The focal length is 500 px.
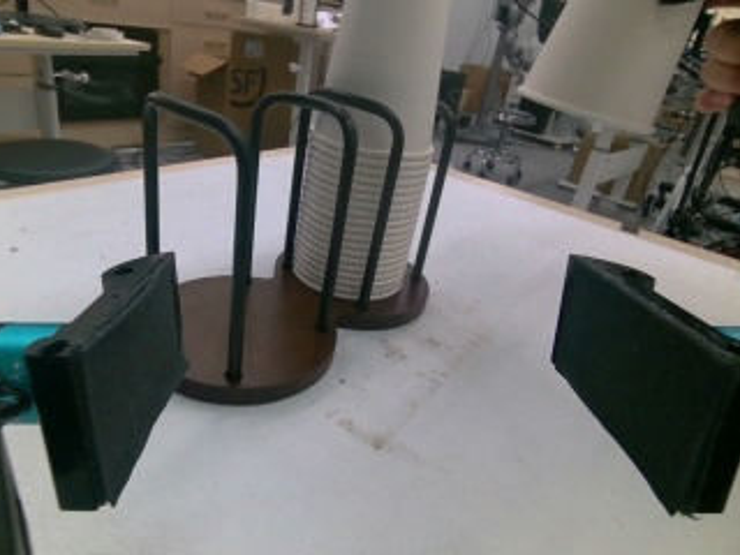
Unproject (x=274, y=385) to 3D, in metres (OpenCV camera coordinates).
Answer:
(-0.045, 0.050, 0.231)

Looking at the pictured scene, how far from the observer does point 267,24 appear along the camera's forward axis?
2364 mm

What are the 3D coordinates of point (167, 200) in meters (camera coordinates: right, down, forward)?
(-0.188, -0.072, 0.447)

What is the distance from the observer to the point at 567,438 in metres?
0.256

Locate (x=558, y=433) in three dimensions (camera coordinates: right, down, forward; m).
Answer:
(0.093, 0.078, 0.258)

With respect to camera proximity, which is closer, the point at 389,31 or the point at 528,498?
the point at 528,498

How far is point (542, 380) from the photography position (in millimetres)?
298

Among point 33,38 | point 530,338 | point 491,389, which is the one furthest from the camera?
point 33,38

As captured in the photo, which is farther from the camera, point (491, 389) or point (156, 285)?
point (491, 389)

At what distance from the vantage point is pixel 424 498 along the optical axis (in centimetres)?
20.4

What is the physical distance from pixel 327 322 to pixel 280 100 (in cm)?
12.1

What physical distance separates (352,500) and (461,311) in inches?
7.31

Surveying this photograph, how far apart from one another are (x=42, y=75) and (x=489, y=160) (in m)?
3.066

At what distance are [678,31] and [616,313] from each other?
0.240 meters

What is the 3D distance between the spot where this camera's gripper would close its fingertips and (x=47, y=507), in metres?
0.143

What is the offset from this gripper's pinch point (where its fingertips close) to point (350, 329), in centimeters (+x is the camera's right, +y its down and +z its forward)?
(-1.2, 2.5, 19.3)

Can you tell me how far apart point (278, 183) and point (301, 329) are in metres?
0.312

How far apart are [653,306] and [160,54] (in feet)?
9.941

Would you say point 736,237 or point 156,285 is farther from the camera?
point 736,237

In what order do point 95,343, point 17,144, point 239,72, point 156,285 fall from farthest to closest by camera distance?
point 239,72, point 17,144, point 156,285, point 95,343

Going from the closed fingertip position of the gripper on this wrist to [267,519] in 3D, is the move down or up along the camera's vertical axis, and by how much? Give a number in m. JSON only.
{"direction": "down", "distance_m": 0.082}

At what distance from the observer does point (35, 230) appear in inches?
13.50

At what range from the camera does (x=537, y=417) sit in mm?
266

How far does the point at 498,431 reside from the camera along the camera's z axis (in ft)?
0.820

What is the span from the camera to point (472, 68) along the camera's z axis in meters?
4.494

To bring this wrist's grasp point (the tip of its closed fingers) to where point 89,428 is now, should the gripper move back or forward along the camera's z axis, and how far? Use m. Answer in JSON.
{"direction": "back", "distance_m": 0.048}

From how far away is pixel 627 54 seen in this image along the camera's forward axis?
261mm
